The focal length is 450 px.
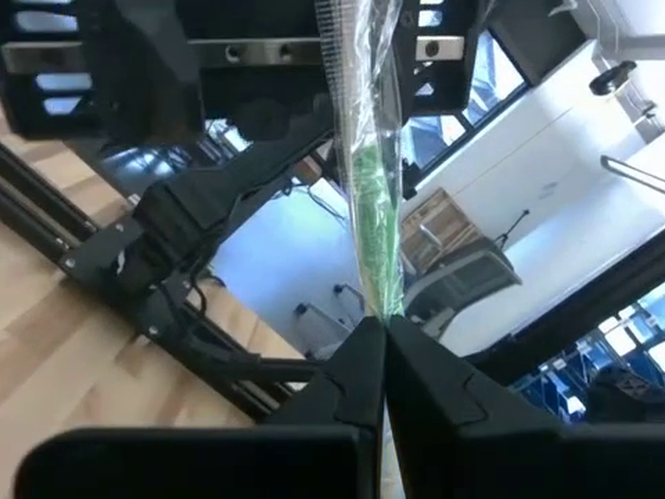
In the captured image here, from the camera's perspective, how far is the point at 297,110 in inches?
7.74

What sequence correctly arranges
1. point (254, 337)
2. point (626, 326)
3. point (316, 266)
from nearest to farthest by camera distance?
point (254, 337) → point (316, 266) → point (626, 326)

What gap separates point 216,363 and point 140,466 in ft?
1.69

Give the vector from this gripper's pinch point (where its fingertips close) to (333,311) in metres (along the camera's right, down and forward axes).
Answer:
(-0.006, 0.399, 2.945)

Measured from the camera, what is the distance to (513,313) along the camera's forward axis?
4.09m

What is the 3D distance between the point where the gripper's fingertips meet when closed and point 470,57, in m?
0.14

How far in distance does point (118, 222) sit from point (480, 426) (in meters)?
0.57

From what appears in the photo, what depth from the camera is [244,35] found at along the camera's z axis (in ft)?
0.56

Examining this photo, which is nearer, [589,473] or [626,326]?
[589,473]

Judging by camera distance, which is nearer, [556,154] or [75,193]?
[75,193]

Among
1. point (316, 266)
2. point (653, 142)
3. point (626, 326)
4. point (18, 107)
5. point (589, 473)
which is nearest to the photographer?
point (589, 473)

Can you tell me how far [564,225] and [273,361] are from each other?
414.3 cm

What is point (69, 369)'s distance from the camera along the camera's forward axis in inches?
16.06

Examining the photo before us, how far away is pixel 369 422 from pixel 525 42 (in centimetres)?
460.9

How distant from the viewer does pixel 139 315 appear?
0.49 m

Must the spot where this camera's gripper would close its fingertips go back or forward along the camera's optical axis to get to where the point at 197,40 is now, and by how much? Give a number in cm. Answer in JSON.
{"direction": "forward", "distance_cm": 5.8}

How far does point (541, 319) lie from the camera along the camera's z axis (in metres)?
0.49

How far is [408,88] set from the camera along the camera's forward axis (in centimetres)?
17.5

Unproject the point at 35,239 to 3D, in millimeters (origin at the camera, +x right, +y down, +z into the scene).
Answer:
(-305, -11, 467)

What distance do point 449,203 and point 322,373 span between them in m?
4.33

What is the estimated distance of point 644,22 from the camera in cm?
341.1

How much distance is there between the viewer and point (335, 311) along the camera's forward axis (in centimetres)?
309.2

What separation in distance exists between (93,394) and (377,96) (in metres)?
0.42

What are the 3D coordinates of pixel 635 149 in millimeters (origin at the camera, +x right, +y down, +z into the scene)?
(2658, -881, 3839)

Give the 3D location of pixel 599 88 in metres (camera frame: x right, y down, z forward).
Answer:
(2.300, -1.391, 3.786)

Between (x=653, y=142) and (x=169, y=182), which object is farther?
(x=653, y=142)

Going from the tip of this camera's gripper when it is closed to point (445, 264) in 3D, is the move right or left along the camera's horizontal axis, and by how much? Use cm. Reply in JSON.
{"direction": "right", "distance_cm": 60.5}
